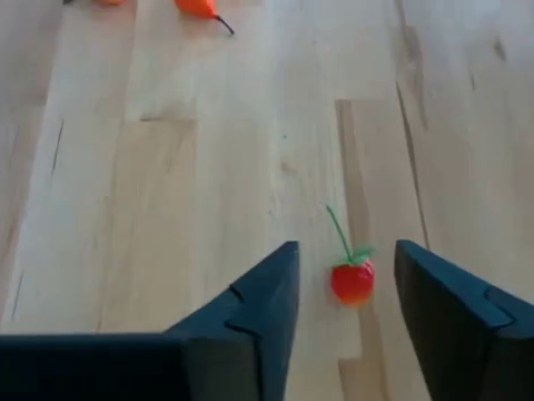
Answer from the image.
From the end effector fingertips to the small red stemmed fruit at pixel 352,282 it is 80 mm.
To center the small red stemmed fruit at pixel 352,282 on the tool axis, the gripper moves 6 mm right and 49 mm down.
